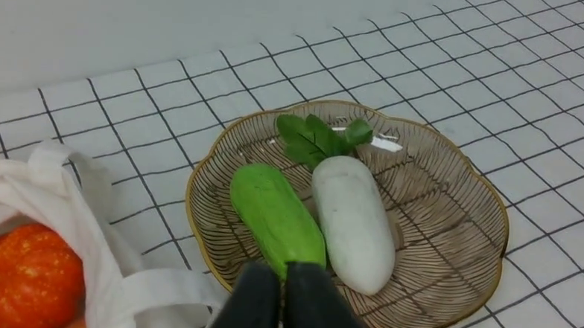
### Can the camera see the green vegetable right now? Answer in JSON.
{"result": true}

### Looking at this photo, what's the depth of point (413, 153)? I need it in mm. Answer in JSON.
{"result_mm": 599}

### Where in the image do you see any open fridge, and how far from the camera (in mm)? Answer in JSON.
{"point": null, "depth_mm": null}

